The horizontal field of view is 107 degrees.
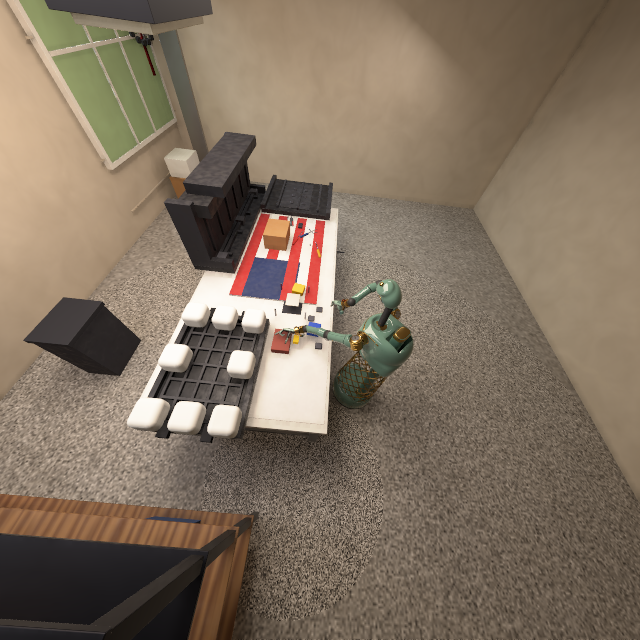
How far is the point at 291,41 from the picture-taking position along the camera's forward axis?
3.092 m

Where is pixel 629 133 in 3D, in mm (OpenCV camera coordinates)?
(3120, -1880, 2350)

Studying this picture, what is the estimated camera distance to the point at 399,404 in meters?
2.318

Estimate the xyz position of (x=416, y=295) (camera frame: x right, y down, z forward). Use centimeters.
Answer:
(132.2, -33.6, 319.4)

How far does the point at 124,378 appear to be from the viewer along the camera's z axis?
2234 mm

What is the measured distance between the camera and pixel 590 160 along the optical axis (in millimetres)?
2676

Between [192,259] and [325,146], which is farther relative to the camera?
[325,146]

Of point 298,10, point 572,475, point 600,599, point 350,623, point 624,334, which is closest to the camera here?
point 350,623

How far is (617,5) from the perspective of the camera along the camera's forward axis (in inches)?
101.45

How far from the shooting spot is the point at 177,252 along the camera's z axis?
3274 millimetres

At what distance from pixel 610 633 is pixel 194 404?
3.114 metres

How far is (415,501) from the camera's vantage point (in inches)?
74.03

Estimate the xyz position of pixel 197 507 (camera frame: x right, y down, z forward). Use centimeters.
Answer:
(-91.7, 140.4, 174.6)

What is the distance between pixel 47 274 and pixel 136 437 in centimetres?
185.1

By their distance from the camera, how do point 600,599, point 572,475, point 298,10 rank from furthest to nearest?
point 298,10 → point 572,475 → point 600,599

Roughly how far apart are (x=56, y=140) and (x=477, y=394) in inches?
192.17

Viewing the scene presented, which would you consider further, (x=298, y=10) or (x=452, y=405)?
(x=298, y=10)

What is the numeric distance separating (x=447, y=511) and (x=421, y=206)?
15.586ft

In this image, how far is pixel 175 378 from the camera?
1.481 metres

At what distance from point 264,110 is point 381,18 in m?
1.874

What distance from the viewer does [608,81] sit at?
8.475 ft

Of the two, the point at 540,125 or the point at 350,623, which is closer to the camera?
the point at 350,623

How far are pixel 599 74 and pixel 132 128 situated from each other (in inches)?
221.30
